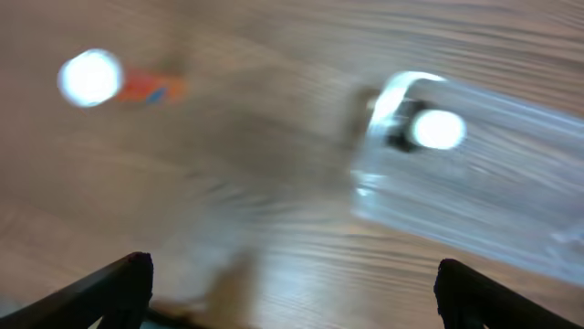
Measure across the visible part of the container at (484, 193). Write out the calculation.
Physical size ≈ 18.8 cm
Edges: (461, 248), (506, 97)
Size in the image = sqrt((506 - 461)^2 + (248 - 97)^2) = 158 px
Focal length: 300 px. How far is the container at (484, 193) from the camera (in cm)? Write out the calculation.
Distance = focal length * physical size / size in the image = 300 * 18.8 / 158 = 35.7 cm
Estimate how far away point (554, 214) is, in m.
0.359
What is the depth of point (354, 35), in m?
0.325
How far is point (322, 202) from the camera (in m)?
0.361
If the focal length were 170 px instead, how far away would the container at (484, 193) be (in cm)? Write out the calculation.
Distance = focal length * physical size / size in the image = 170 * 18.8 / 158 = 20.2 cm
